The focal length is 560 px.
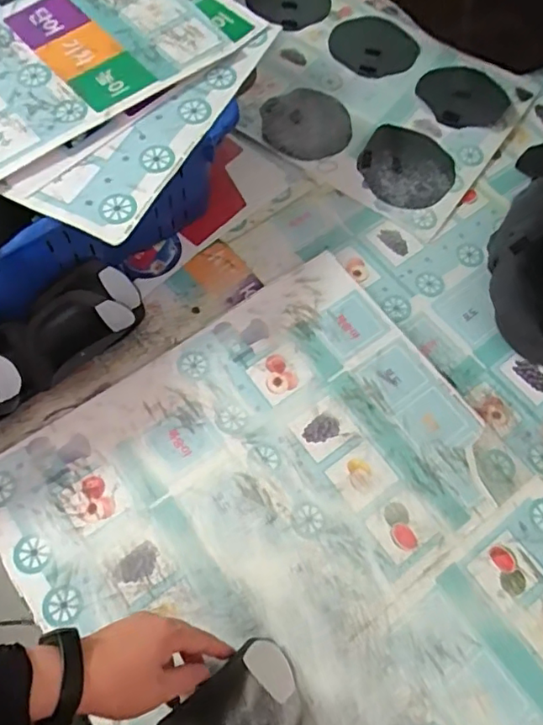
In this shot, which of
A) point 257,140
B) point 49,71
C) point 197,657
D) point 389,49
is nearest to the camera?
point 197,657

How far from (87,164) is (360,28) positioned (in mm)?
681

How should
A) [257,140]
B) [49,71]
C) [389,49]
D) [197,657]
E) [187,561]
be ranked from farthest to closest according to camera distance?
[389,49]
[257,140]
[49,71]
[187,561]
[197,657]

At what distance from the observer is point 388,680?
0.569 metres

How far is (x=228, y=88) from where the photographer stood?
68.7cm

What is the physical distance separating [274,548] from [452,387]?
0.303 metres

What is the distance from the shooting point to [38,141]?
61.8 cm

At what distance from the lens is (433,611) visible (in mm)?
596

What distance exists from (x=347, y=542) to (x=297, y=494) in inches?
3.02

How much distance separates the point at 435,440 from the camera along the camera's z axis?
676 millimetres

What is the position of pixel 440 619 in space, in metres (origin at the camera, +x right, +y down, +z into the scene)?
(0.181, 0.274, 0.593)

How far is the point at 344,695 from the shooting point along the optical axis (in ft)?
1.840

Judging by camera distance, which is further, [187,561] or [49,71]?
[49,71]

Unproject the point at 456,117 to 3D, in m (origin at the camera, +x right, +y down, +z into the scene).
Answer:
(0.305, -0.405, 0.920)

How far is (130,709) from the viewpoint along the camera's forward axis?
1.416 ft

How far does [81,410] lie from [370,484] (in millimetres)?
356

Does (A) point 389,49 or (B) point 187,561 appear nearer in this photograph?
(B) point 187,561

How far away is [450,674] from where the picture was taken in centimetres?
57.2

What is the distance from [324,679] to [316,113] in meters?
0.805

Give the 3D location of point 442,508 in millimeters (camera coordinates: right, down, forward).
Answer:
(198, 169, 643)

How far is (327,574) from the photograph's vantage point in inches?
23.93

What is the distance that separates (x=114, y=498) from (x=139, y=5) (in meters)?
0.642
